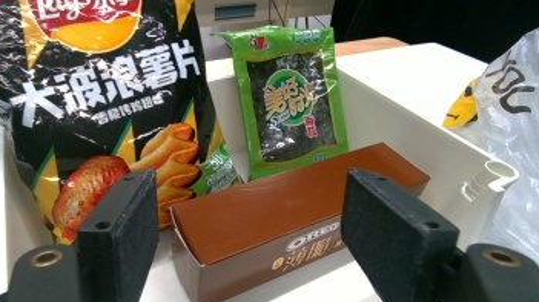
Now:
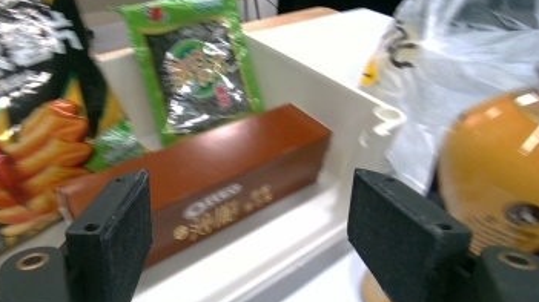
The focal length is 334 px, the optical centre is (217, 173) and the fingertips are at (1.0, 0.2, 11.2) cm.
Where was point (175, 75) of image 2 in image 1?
[270, 103]
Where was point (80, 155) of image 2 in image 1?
[188, 176]
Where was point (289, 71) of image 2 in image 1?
[382, 109]
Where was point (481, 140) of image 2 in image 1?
out of view
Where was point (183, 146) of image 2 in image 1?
[284, 178]
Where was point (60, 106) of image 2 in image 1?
[179, 129]
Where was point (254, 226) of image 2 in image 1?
[340, 262]
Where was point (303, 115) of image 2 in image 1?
[398, 157]
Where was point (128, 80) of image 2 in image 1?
[224, 102]
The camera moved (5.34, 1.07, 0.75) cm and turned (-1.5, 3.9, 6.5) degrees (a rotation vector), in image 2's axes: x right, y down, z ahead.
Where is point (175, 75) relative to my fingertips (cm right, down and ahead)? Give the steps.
In image 1: (270, 103)
Lens distortion: small
Corrected for the turn = (270, 103) rotated by (1.5, -3.9, -6.5) degrees = (238, 90)
Shift in x = 238 - 175 = 63 px
Pixels from centre = 238 - 217 = 21 px
Depth = (focal length · move right - pixels from centre · move ahead) / shift = (334 · 5.34 - 21 · 0.75) / 63 = (1783.56 - 15.75) / 63 = 1767.81 / 63 = 28.1 cm
Right of the camera = (x - centre x) · depth / focal length = (175 - 217) · 28.1 / 334 = -3.5 cm
Down from the camera = (y - centre y) · depth / focal length = (75 - 173) · 28.1 / 334 = -8.2 cm
From the fingertips = (right, down, depth) - fingertips = (-3.5, -8.2, 28.1) - (1.0, 0.2, 11.2) = (-4.5, -8.4, 16.9) cm
Is that point where the fingertips would close? no
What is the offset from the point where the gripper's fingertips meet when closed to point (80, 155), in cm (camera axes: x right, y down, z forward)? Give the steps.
In image 1: (188, 176)
Lens distortion: small
Corrected for the turn = (188, 176) rotated by (1.5, -3.9, -6.5) degrees = (165, 172)
Shift in x = 165 - 80 = 85 px
Pixels from centre = 165 - 217 = -52 px
Depth = (focal length · move right - pixels from centre · move ahead) / shift = (334 · 5.34 - (-52) · 0.75) / 85 = (1783.56 - (-39)) / 85 = 1822.56 / 85 = 21.4 cm
Right of the camera = (x - centre x) · depth / focal length = (80 - 217) · 21.4 / 334 = -8.8 cm
Down from the camera = (y - centre y) · depth / focal length = (155 - 173) · 21.4 / 334 = -1.2 cm
From the fingertips = (right, down, depth) - fingertips = (-8.8, -1.2, 21.4) - (1.0, 0.2, 11.2) = (-9.8, -1.4, 10.2) cm
Is that point where the fingertips would close? no
